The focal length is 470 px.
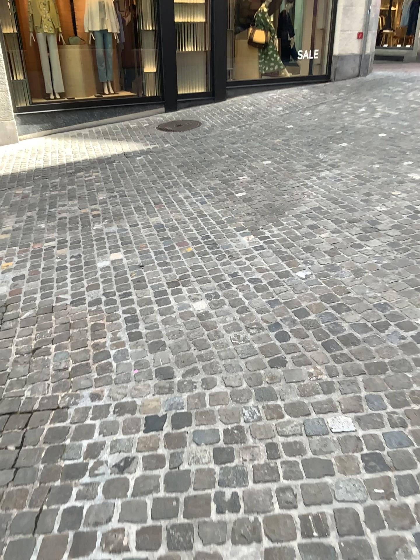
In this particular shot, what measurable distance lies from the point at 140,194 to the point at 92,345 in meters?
2.62

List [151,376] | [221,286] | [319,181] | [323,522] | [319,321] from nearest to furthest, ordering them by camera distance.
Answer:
[323,522], [151,376], [319,321], [221,286], [319,181]

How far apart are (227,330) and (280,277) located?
64 cm

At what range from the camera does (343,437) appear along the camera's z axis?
1.80 metres

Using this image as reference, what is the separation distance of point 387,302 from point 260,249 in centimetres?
106

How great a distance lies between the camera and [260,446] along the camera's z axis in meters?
1.81

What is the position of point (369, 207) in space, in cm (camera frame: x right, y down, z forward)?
(132, -54, 385)

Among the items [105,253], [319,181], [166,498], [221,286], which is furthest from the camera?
[319,181]

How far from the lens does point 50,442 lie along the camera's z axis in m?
1.95

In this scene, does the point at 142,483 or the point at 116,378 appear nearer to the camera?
the point at 142,483

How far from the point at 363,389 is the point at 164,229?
236cm

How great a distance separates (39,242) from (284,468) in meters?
3.05

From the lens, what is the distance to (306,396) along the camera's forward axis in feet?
6.66

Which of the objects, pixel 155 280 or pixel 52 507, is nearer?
pixel 52 507

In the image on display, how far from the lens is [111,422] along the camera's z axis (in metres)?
2.02

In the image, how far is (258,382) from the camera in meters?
2.15

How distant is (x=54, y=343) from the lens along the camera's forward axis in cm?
261

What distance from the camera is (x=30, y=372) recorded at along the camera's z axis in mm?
2404

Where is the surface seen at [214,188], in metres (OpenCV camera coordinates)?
(0.05, -0.87, 4.76)

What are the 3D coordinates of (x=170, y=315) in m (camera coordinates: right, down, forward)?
(-0.22, 0.24, 2.73)

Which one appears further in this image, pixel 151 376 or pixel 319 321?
pixel 319 321

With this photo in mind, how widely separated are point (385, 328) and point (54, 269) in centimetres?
236

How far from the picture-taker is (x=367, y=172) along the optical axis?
15.2 feet
